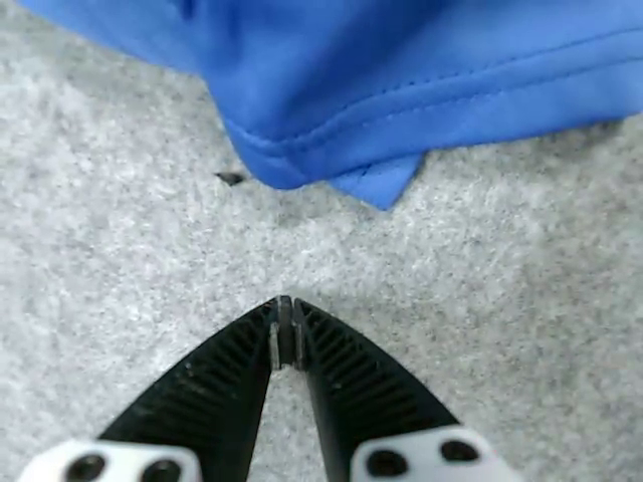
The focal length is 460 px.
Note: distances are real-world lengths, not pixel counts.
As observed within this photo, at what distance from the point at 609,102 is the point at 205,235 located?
9.7 cm

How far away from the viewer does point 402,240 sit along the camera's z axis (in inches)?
4.66

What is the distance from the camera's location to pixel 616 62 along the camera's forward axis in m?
0.092

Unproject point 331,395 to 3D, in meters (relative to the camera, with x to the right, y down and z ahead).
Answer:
(0.004, 0.032, 0.091)

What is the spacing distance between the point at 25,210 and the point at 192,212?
44mm

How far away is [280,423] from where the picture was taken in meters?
0.129

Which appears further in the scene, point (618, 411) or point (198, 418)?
point (618, 411)

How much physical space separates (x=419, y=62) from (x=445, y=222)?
43mm

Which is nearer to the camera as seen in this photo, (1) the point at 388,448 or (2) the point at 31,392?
(1) the point at 388,448

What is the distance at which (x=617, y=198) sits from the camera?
11.4 cm

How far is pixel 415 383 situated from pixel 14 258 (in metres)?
0.108

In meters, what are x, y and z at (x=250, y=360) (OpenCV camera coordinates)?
(-0.013, 0.027, 0.100)

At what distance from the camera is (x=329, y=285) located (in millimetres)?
121

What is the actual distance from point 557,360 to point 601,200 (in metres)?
0.044

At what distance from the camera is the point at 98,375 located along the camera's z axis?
0.128 meters

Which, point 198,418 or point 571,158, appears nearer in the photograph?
point 198,418

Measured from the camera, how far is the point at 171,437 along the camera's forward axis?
8.1 cm

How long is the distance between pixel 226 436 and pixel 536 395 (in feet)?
0.287

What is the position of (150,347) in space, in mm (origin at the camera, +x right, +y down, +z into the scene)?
(-44, 31, 126)

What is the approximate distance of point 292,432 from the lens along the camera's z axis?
129 mm

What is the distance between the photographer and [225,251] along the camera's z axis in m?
0.121
